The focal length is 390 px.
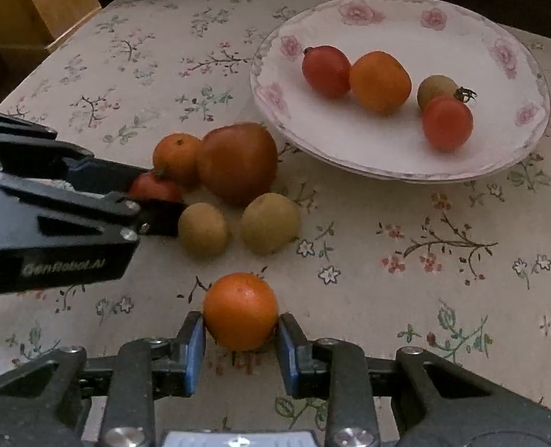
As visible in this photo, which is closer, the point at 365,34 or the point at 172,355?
the point at 172,355

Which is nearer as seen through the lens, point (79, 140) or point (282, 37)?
point (282, 37)

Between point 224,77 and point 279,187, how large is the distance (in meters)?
0.119

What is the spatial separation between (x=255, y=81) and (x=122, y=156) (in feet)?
0.349

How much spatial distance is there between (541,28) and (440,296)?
0.262 meters

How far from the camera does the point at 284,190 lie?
0.214 metres

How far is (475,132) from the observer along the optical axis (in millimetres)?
200

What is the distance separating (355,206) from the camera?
0.658 feet

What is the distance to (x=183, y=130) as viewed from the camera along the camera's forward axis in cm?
25.6

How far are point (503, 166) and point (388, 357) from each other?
0.101m

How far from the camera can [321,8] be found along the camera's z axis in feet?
0.843

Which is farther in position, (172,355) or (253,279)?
(253,279)

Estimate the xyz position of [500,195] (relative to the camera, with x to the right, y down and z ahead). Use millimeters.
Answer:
(123, -16, 187)

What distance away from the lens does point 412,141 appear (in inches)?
8.23

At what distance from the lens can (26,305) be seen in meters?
0.199

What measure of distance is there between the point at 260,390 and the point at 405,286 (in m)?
0.081

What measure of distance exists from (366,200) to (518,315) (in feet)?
0.322

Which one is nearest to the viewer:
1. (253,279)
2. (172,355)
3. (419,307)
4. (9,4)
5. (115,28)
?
(172,355)

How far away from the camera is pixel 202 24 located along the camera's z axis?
13.11 inches

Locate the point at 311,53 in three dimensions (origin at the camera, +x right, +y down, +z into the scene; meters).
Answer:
(0.024, -0.106, 0.226)

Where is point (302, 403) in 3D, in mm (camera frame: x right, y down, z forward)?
(13, 76, 153)

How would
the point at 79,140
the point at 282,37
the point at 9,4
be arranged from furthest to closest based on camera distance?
the point at 9,4, the point at 79,140, the point at 282,37

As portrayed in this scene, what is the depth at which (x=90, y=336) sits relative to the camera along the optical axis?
18.4cm
